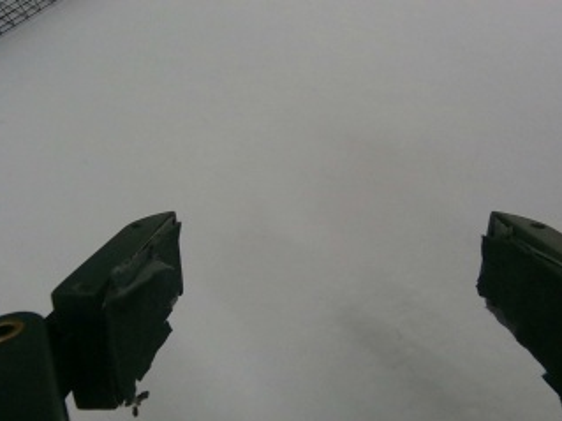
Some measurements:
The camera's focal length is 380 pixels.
* **closest between point (502, 339) and point (173, 132):** point (502, 339)
* **farther target (point (117, 132), point (41, 256)):** point (117, 132)
* **distance from point (302, 141) to point (41, 256):** 15 cm
* **point (302, 141) depth value:** 21 cm
* **line length point (173, 132) to point (117, 132):** 4 cm
* **dist point (46, 124) to point (502, 339):** 29 cm
* **closest between point (381, 187) and point (46, 124):** point (381, 187)
